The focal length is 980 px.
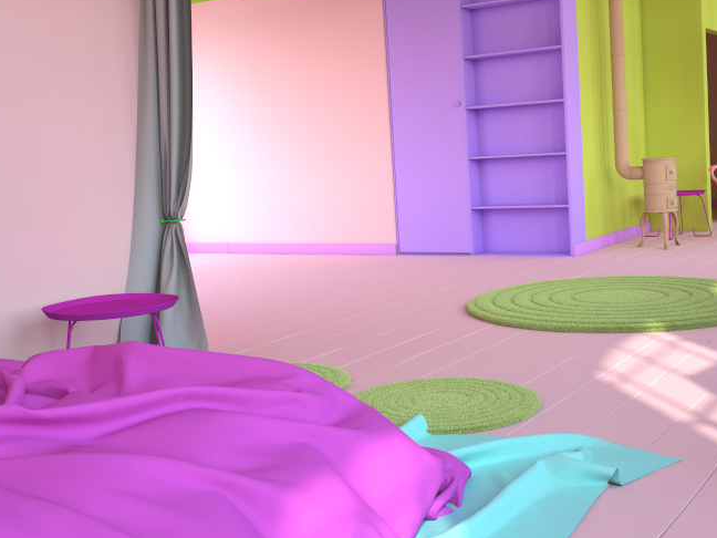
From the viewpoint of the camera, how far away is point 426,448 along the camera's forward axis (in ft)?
10.3

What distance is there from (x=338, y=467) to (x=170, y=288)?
8.53 feet

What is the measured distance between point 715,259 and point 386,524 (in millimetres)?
6228

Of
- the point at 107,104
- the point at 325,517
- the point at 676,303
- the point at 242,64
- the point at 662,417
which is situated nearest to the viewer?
the point at 325,517

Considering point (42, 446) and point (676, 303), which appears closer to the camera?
point (42, 446)

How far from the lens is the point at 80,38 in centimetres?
477

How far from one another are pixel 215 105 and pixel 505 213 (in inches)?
142

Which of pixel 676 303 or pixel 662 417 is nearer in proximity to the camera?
pixel 662 417

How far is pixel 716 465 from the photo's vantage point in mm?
3155

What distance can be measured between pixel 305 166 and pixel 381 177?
94cm

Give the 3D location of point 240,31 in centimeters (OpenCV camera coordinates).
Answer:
(-128, -257, 1052)

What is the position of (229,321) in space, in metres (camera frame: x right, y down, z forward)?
(-0.84, 0.34, 6.43)

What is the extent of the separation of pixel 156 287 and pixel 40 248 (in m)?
0.74

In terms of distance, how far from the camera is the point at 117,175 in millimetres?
4989

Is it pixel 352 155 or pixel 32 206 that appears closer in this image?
pixel 32 206

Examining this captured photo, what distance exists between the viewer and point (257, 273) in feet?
29.3

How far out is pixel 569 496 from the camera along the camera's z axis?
295 centimetres

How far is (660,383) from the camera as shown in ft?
13.8

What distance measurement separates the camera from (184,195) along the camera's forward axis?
5.15 metres

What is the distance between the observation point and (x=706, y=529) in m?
2.66

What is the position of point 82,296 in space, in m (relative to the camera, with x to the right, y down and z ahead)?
(-1.35, 0.13, 4.82)

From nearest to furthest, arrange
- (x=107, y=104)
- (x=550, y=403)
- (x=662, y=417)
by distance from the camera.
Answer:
(x=662, y=417) → (x=550, y=403) → (x=107, y=104)

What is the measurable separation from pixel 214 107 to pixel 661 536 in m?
8.93
